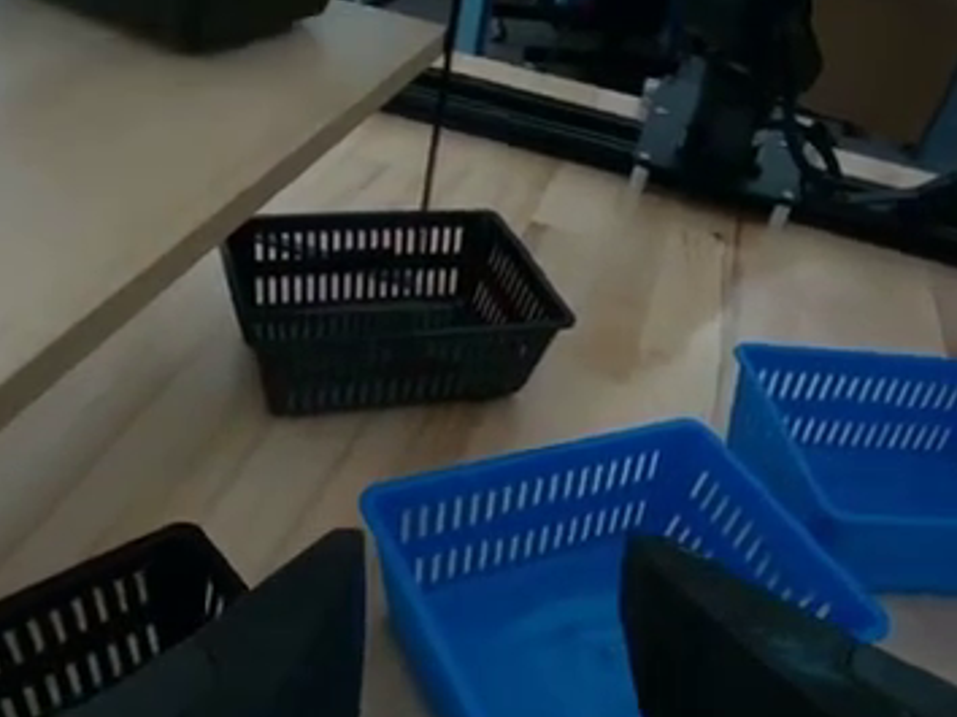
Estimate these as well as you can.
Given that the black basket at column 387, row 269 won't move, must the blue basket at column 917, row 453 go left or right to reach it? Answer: left
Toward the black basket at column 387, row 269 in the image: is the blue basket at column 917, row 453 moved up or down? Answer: up
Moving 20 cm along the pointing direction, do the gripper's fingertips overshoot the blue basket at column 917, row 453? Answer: no
